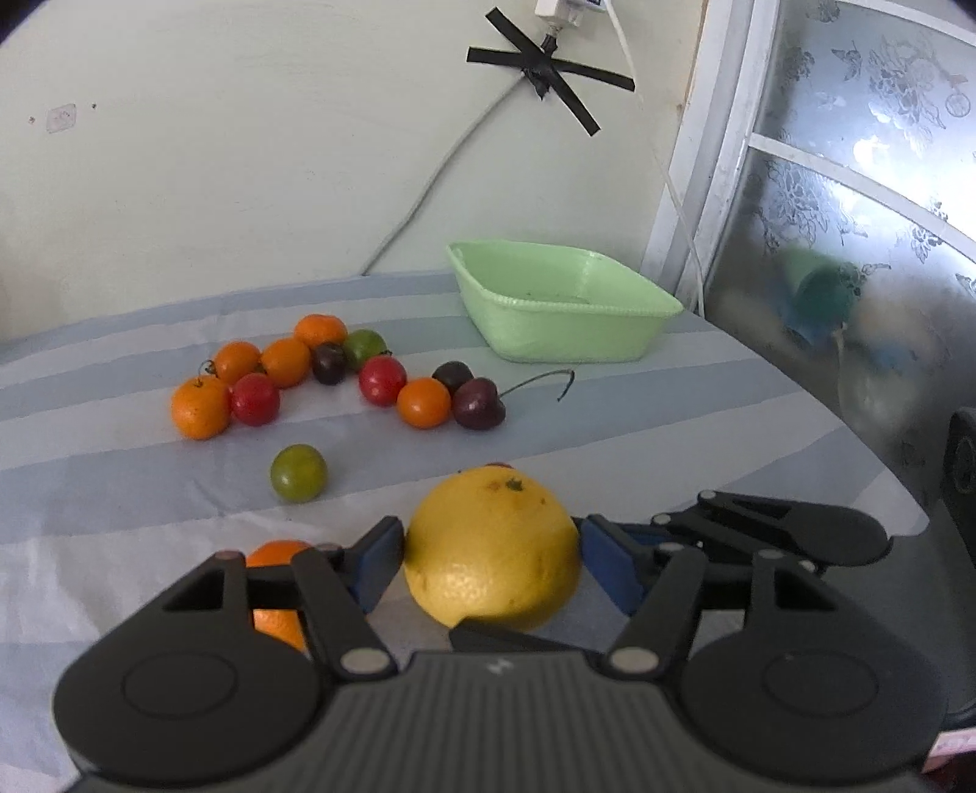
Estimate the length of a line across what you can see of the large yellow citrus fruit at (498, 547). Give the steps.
Physical size ≈ 5.4 cm
Edge pixels: (405, 545), (578, 549)
Size in pixels = √((578 - 405)² + (549 - 545)²) = 173 px
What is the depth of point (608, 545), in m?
0.119
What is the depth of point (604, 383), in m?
0.330
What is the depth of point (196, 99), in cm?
25.3
